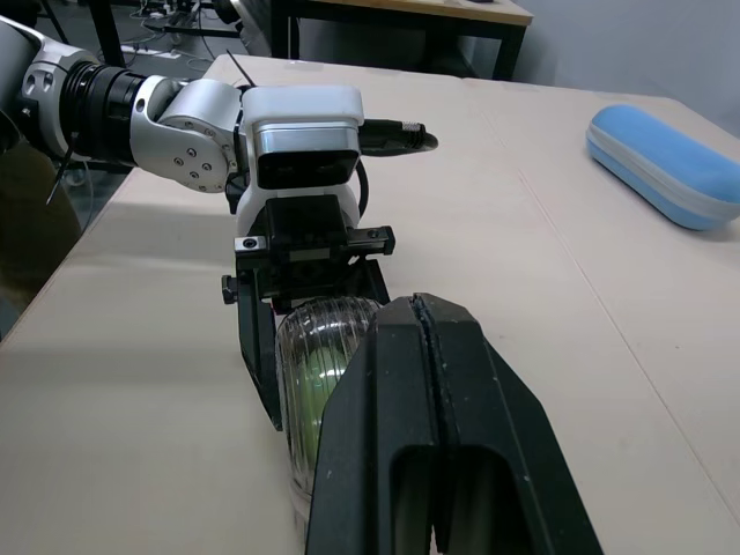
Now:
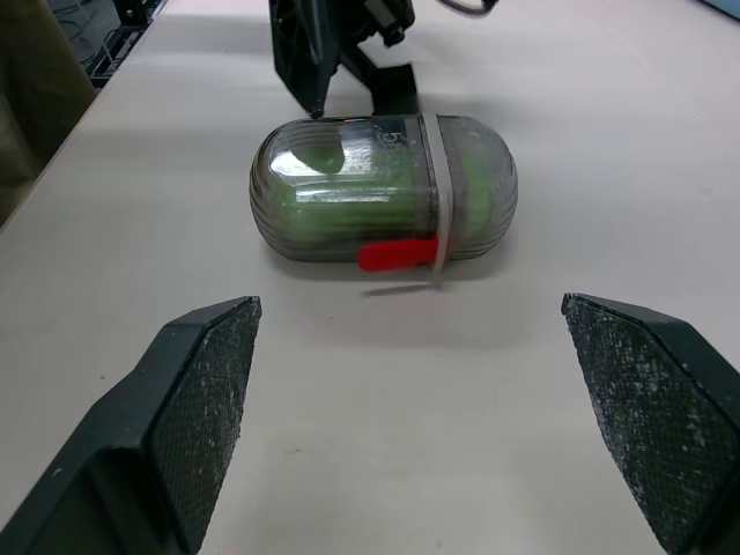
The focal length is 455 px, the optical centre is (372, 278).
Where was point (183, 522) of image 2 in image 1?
on the gripper
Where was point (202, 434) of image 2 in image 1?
on the gripper
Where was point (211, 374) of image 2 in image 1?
on the gripper
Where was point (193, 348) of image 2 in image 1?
on the gripper
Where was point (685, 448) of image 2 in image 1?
on the gripper
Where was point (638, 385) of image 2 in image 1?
on the gripper
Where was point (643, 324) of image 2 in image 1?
on the gripper
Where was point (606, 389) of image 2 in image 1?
on the gripper
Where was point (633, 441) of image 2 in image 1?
on the gripper
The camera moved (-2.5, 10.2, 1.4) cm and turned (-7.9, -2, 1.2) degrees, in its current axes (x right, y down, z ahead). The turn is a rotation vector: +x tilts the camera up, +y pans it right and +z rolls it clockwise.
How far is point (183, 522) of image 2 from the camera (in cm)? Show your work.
In image 1: it moves with the camera, so can't triangulate
Depth ≈ 6.4 cm
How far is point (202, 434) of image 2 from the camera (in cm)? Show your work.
In image 1: it moves with the camera, so can't triangulate
Depth ≈ 6.9 cm
